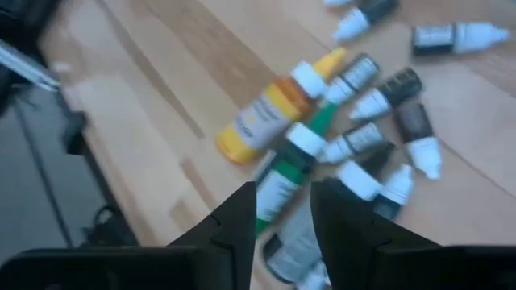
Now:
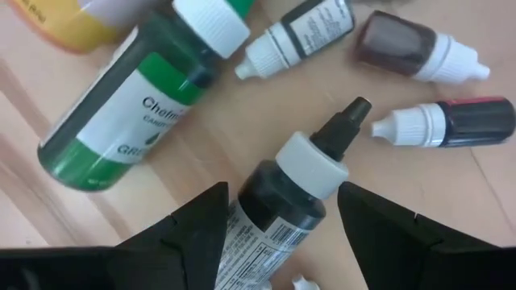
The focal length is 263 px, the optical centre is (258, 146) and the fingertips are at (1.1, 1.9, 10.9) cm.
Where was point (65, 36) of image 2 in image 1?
[238, 158]
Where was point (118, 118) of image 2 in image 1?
[266, 195]
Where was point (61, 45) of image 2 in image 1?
[235, 162]
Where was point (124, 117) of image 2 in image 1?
[269, 194]
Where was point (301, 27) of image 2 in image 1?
[353, 139]
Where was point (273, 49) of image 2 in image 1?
[339, 150]
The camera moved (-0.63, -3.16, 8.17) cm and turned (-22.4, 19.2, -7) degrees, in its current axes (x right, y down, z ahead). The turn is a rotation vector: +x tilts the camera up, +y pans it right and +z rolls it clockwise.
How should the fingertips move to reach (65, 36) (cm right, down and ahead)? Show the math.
Match in image 1: (238, 158)
Lens distortion: small
Corrected for the turn = (238, 158) rotated by (22.4, -19.2, 7) degrees = (143, 37)
Shift in x = 143 - 65 = 78 px
Pixels from centre = 143 - 258 = -115 px
Depth = (focal length × move right - pixels from centre × move ahead) / shift = (263 × (-0.63) - (-115) × 8.17) / 78 = (-165.69 - (-939.55)) / 78 = 773.86 / 78 = 9.9 cm
Right of the camera = (x - centre x) × depth / focal length = (65 - 258) × 9.9 / 263 = -7.3 cm
Down from the camera = (y - centre y) × depth / focal length = (36 - 146) × 9.9 / 263 = -4.1 cm
Offset = (right, down, depth) - fingertips = (-7.3, -4.1, 9.9) - (1.1, 1.9, 10.9) = (-8.4, -6.0, -1.0) cm
Between the fingers? no
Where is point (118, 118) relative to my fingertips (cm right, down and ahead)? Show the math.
Match in image 1: (266, 195)
Lens distortion: small
Corrected for the turn = (266, 195) rotated by (22.4, -19.2, 7) degrees = (174, 85)
Shift in x = 174 - 118 = 56 px
Pixels from centre = 174 - 258 = -84 px
Depth = (focal length × move right - pixels from centre × move ahead) / shift = (263 × (-0.63) - (-84) × 8.17) / 56 = (-165.69 - (-686.28)) / 56 = 520.59 / 56 = 9.3 cm
Right of the camera = (x - centre x) × depth / focal length = (118 - 258) × 9.3 / 263 = -5.0 cm
Down from the camera = (y - centre y) × depth / focal length = (118 - 146) × 9.3 / 263 = -1.0 cm
Offset = (right, down, depth) - fingertips = (-5.0, -1.0, 9.3) - (1.1, 1.9, 10.9) = (-6.1, -2.9, -1.6) cm
Between the fingers? no
